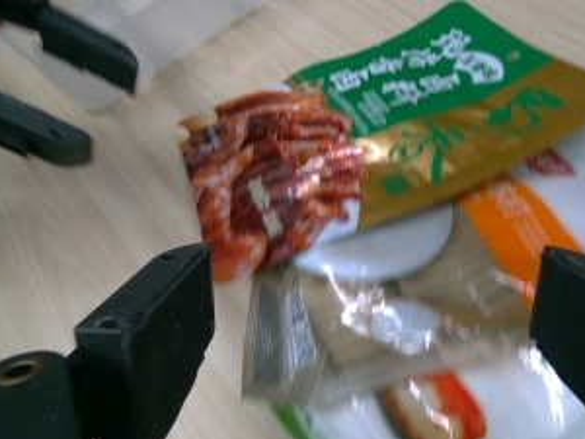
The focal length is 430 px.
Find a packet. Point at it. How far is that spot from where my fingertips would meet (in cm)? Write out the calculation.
Where the fingertips would meet: at (364, 259), depth ≈ 11.2 cm
Packet: at (320, 157), depth ≈ 23.2 cm
Ahead = object depth − fingertip depth = 23.2 − 11.2 = 12.0 cm
Right of the fingertips ≈ -1.4 cm
Down from the fingertips ≈ -4.9 cm
Total distance = √(ahead² + right² + down²) = √(12.0² + (-1.4)² + (-4.9)²) = 13.0 cm
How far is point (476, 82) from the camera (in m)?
0.25
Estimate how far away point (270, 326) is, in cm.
17.6
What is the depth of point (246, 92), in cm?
30.3
